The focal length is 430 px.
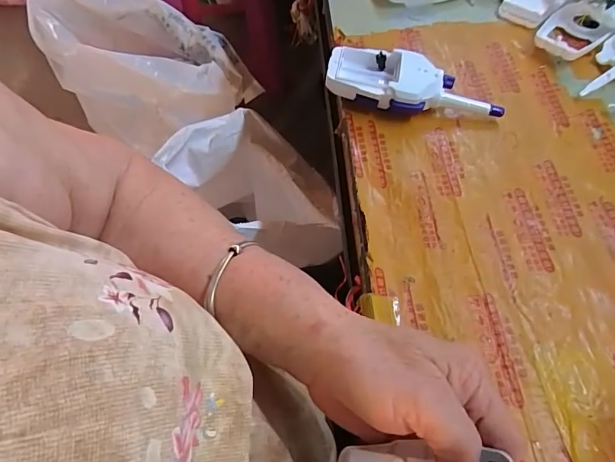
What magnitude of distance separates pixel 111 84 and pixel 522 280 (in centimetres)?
84.6

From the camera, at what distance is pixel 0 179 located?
18.1 cm

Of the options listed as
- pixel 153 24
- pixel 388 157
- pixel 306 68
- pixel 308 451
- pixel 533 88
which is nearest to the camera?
pixel 308 451

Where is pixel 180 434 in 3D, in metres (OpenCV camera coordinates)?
(-0.054, 0.087, 0.185)

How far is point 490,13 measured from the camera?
515mm

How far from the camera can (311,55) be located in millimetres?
1188

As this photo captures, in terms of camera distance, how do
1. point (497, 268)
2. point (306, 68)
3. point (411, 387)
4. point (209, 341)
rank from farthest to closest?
1. point (306, 68)
2. point (497, 268)
3. point (209, 341)
4. point (411, 387)

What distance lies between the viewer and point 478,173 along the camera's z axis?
15.19 inches

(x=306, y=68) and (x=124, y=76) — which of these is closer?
(x=124, y=76)

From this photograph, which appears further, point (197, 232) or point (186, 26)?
point (186, 26)

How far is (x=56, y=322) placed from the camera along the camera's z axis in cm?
15.5

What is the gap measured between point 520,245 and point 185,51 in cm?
84.1

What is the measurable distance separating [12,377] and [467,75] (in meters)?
0.461

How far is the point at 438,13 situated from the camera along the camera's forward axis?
52.0 centimetres

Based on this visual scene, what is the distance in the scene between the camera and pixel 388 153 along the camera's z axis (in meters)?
0.403

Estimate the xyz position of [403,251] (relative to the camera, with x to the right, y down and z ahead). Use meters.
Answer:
(0.077, 0.016, 0.346)

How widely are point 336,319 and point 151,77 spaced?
78.9 centimetres

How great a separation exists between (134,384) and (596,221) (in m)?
0.366

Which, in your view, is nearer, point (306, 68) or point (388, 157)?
point (388, 157)

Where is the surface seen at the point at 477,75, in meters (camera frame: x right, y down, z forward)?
(0.178, -0.163, 0.455)

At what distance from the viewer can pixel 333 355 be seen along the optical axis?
0.214 metres

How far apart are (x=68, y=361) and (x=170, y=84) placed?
32.14 inches

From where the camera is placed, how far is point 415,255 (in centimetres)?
34.5
